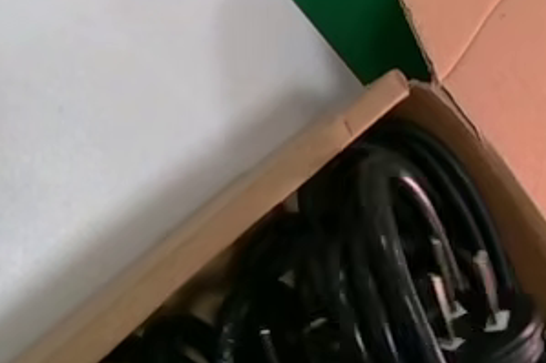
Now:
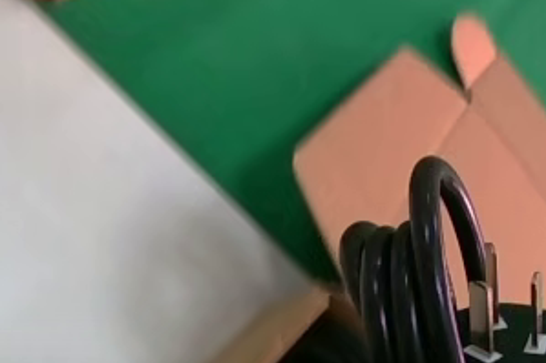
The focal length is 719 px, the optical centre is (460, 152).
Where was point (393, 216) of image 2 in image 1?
[487, 16]
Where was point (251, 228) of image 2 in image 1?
[306, 20]
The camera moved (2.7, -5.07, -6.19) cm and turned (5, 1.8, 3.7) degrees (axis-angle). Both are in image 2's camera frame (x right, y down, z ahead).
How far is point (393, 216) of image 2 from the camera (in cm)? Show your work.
Match in image 1: (487, 16)
Lens distortion: small
Without the rotation = (487, 16) rotated by (-5, -1.8, -3.7) degrees = (457, 79)
Shift in y = 79 - 216 = -137 px
Pixels from centre = 79 - 152 = -73 px
Depth = (focal length × move down - pixels from centre × move ahead) / shift = (719 × (-5.07) - (-73) × (-6.19)) / (-137) = (-3645.33 - 451.87) / (-137) = -4097.2 / (-137) = 29.9 cm
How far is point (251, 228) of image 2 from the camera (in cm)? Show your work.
Match in image 1: (306, 20)
Lens distortion: small
Without the rotation = (306, 20) rotated by (-5, -1.8, -3.7) degrees = (278, 94)
Shift in y = 94 - 228 = -134 px
Pixels from centre = 94 - 152 = -58 px
Depth = (focal length × move down - pixels from centre × move ahead) / shift = (719 × (-5.07) - (-58) × (-6.19)) / (-134) = (-3645.33 - 359.02) / (-134) = -4004.35 / (-134) = 29.9 cm
